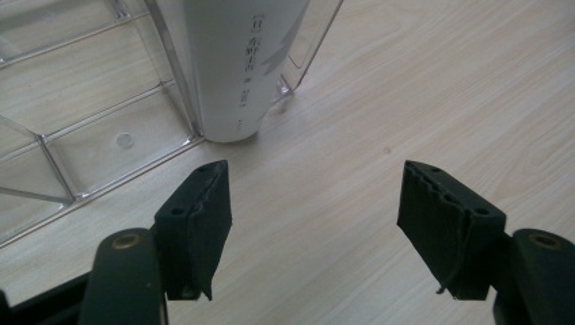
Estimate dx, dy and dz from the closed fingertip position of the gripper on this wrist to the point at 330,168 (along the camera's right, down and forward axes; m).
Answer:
(0.021, -0.003, 0.098)

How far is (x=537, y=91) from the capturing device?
0.27 metres

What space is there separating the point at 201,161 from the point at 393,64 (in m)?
0.17

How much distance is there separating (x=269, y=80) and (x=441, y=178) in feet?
0.27

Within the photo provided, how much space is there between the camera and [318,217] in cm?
20.2

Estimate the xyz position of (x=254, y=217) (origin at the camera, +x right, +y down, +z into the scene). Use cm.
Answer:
(-2.2, 3.6, 19.4)

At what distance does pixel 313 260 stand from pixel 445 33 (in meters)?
0.23

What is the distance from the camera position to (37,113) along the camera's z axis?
17.8cm

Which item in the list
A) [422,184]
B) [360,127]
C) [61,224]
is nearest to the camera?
[422,184]

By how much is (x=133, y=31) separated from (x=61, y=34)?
4.3cm

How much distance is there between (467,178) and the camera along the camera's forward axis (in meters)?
0.23

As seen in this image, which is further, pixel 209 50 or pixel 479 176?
pixel 479 176

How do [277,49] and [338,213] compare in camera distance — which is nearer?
[277,49]

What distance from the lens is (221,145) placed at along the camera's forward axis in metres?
0.20

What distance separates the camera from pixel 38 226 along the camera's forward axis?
16.8 centimetres

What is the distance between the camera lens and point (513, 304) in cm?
6.2

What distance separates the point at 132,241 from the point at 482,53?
312 mm

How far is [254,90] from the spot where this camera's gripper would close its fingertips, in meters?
0.05

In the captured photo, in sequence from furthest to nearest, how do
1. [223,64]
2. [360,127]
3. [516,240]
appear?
[360,127] → [223,64] → [516,240]

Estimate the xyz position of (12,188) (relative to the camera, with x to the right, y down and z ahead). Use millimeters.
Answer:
(-158, 15, 168)

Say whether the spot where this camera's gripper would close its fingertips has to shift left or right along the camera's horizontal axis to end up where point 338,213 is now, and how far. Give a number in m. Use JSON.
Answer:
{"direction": "right", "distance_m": 0.026}

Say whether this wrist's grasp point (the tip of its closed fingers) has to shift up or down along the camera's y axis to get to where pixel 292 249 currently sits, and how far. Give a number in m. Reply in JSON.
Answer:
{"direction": "down", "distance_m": 0.050}

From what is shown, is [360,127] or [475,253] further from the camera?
[360,127]

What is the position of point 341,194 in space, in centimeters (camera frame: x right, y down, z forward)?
(3.8, 2.2, 20.9)

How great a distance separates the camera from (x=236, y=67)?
0.12 m

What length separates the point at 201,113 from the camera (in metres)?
0.15

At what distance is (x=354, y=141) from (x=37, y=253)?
0.21 meters
